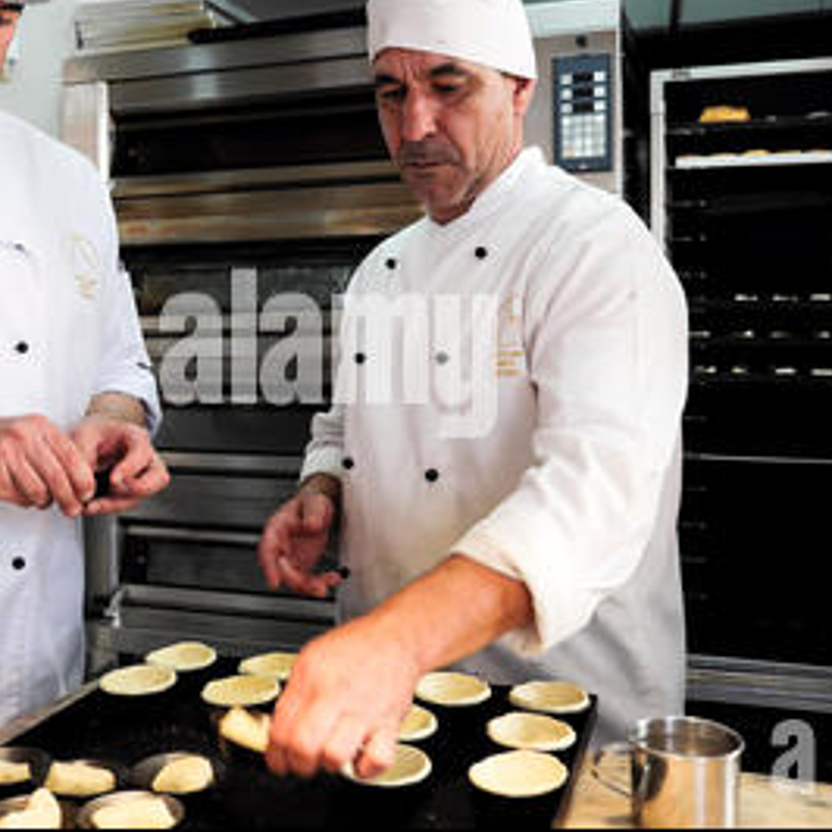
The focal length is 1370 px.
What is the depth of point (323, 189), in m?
2.428
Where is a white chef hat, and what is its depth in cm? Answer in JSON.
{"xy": [451, 10], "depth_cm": 152.9}
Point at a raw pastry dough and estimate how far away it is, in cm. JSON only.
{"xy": [520, 774], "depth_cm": 119.2}
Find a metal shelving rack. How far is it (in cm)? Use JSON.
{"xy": [796, 386], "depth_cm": 235.7}
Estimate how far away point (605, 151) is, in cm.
227.5
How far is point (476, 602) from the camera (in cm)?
113.4
